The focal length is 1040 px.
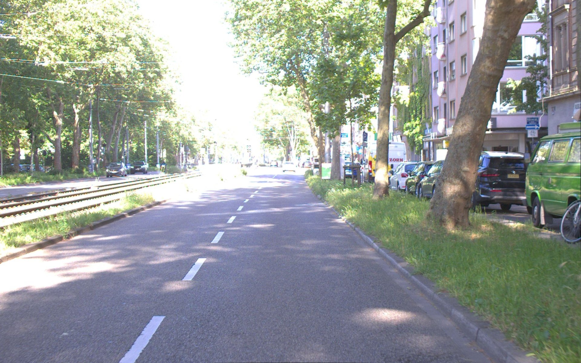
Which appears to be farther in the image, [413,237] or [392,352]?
[413,237]

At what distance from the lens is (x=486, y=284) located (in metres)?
10.7

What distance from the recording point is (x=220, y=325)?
31.4ft

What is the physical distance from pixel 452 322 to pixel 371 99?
3327 cm

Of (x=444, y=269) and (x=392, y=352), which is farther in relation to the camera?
(x=444, y=269)

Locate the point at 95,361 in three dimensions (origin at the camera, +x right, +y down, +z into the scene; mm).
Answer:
(-1460, 1384, 7851)

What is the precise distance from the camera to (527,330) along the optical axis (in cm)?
830

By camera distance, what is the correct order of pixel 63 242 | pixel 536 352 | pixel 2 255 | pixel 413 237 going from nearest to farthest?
pixel 536 352
pixel 2 255
pixel 413 237
pixel 63 242

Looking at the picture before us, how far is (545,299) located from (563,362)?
7.57 feet

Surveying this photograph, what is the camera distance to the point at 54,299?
1120 centimetres

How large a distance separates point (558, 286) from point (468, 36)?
64378 mm

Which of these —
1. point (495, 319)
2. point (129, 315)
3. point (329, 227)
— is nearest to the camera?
point (495, 319)

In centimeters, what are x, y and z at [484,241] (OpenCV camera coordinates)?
(303, 98, 1599)

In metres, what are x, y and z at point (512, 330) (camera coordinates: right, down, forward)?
(1.82, 1.23, 8.46)

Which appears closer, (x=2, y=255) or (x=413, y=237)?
(x=2, y=255)

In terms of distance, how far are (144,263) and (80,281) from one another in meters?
2.33

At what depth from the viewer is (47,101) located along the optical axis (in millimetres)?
79922

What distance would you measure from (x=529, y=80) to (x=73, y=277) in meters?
44.9

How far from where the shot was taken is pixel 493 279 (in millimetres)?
11173

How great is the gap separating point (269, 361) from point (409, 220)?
12975 millimetres

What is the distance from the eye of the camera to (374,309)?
10720mm

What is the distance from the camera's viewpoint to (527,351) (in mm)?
7784

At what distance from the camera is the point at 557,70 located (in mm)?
54875
